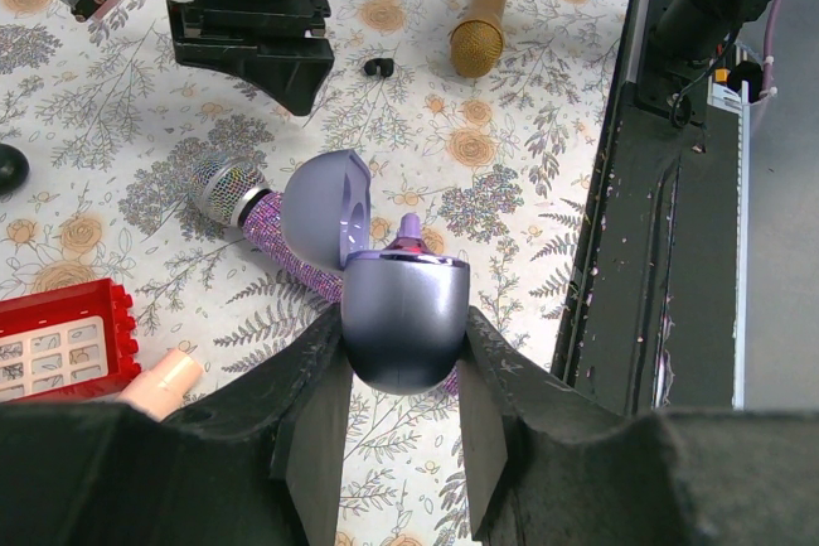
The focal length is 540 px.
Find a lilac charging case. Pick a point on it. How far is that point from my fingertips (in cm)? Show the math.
Where the fingertips would meet: at (404, 317), depth ~ 14.9 cm
Lilac charging case: at (403, 281), depth ~ 10.6 cm
Forward = object depth - fingertip depth = 10.6 - 14.9 = -4.3 cm
Right of the fingertips ~ 0.1 cm
Down from the fingertips ~ -1.2 cm
Distance = sqrt(forward**2 + right**2 + down**2) = sqrt((-4.3)**2 + 0.1**2 + (-1.2)**2) = 4.5 cm
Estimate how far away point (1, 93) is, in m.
0.42
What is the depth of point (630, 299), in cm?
42.4
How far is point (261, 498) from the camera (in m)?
0.06
